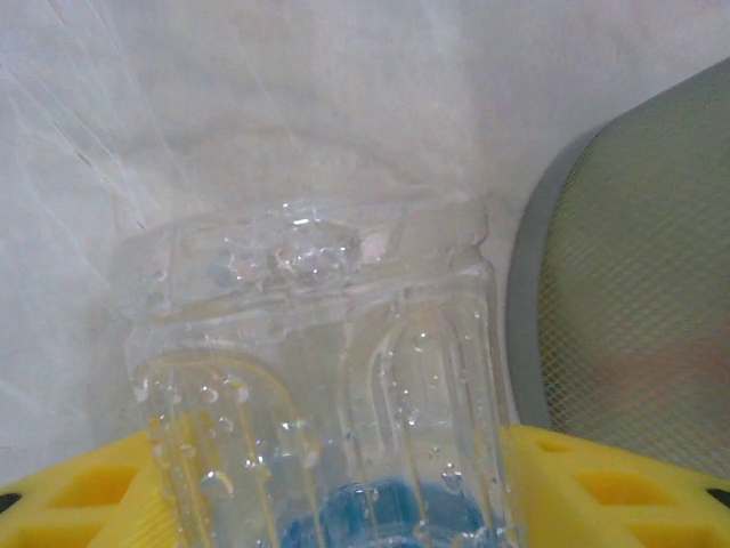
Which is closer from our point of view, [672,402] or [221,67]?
[672,402]

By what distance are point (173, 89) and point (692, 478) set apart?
0.512 feet

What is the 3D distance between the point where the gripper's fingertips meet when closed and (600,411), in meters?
0.094

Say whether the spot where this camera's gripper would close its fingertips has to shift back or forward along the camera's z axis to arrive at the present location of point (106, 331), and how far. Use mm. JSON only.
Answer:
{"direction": "forward", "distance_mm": 32}

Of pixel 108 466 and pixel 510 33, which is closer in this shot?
pixel 108 466

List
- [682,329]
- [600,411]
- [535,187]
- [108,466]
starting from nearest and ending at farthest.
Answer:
[108,466] < [682,329] < [600,411] < [535,187]

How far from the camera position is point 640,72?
9.24 inches

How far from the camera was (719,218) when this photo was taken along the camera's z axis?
0.385 ft

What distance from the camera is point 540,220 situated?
18.2 cm

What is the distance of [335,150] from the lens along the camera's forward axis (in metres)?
0.159

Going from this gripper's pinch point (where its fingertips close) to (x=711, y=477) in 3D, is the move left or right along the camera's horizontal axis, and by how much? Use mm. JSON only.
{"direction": "right", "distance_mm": 52}

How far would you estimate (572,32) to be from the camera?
215 mm

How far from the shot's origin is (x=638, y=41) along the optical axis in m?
0.236

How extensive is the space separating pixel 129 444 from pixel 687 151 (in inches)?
6.47

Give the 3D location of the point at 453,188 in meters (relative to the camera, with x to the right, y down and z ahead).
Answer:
(0.038, -0.034, 0.178)

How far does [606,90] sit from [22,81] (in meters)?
0.242

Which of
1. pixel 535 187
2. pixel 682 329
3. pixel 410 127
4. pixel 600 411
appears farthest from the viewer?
pixel 535 187

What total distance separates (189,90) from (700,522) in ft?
0.511

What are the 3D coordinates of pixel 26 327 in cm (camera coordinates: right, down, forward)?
(-8.8, 1.4, 11.7)

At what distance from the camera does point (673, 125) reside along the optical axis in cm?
14.6

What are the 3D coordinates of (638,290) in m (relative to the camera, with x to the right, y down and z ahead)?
(0.085, 0.005, 0.135)

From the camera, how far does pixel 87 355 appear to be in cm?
12.2

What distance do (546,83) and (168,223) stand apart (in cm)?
17.6

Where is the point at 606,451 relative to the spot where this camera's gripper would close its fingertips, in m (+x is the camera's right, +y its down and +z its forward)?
(0.041, -0.006, -0.018)

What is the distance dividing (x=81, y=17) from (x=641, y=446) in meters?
0.209

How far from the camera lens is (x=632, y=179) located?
14.9 cm
